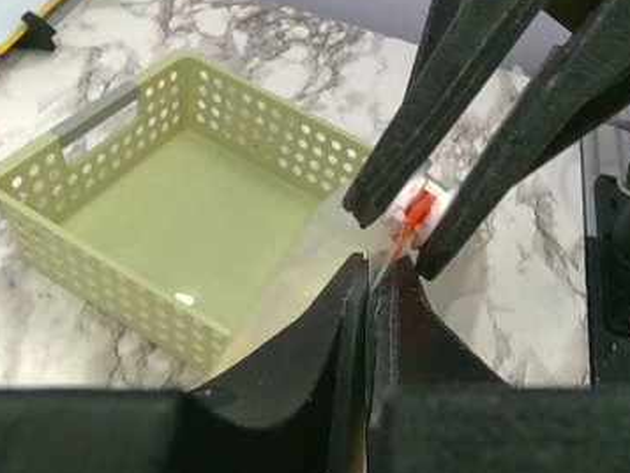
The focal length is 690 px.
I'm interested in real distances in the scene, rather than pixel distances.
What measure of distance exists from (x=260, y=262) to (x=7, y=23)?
0.342m

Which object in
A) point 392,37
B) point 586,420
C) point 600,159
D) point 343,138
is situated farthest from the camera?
point 392,37

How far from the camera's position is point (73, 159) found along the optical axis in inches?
21.94

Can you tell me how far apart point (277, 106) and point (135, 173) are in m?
0.136

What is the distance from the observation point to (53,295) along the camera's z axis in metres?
0.531

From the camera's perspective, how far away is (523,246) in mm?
625

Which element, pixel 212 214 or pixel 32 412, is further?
pixel 212 214

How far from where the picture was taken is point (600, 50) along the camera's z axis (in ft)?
0.362

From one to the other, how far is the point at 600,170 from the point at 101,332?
0.512m

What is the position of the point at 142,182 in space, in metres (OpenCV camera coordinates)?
(-0.144, -0.046, 0.605)

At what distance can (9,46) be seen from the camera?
664mm

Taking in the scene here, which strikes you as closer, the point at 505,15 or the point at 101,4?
the point at 505,15

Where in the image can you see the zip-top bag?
[283, 288]

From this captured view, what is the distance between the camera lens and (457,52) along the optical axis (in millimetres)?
117

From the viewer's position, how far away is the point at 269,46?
765 millimetres

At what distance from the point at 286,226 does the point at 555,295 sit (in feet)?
0.792

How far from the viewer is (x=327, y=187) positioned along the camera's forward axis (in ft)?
1.987

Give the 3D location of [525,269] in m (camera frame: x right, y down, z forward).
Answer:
(0.188, 0.030, 0.606)
